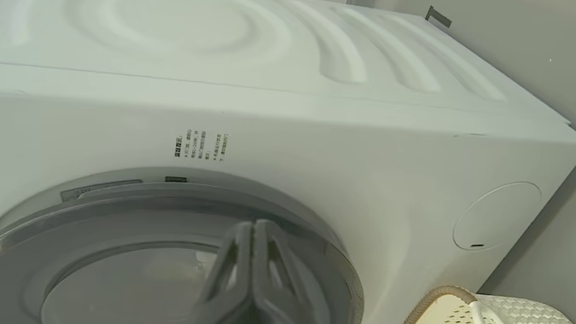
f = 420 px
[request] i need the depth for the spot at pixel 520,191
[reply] approximately 50.5 centimetres
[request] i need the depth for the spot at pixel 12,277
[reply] approximately 37.6 centimetres
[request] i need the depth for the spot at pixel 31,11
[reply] approximately 41.1 centimetres
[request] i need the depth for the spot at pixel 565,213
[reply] approximately 54.3 centimetres
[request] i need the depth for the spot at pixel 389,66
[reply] approximately 54.4 centimetres
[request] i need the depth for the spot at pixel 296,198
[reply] approximately 43.6 centimetres
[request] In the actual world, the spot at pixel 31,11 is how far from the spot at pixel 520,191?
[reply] approximately 56.8 centimetres
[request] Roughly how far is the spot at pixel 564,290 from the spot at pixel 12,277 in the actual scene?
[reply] approximately 62.4 centimetres
